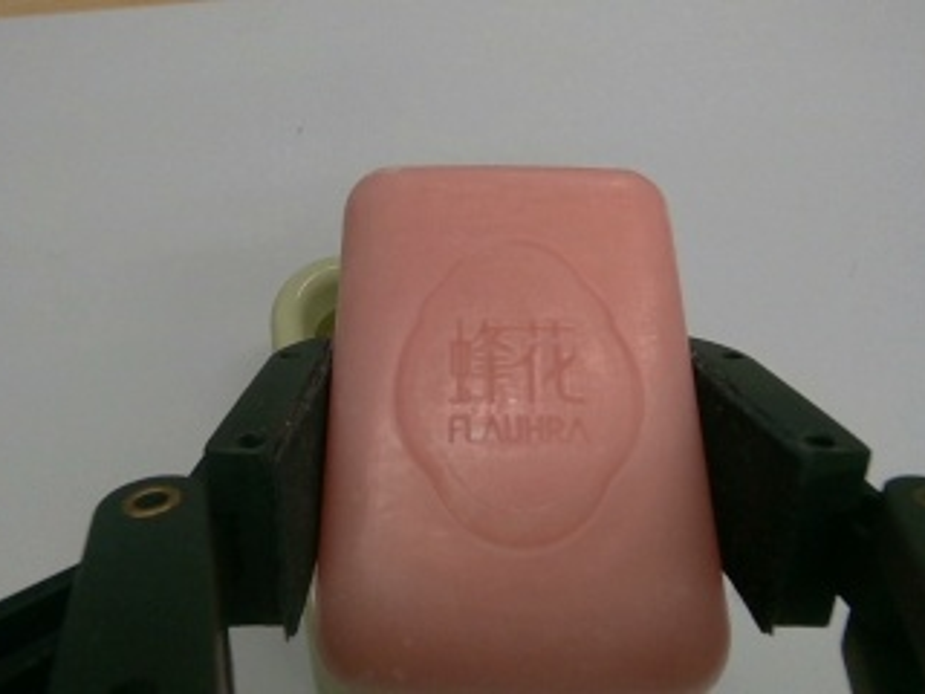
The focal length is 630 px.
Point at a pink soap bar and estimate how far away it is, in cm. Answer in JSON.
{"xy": [518, 571], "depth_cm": 6.8}
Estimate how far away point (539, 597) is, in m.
0.067
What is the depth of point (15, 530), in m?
0.165
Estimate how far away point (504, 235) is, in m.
0.081
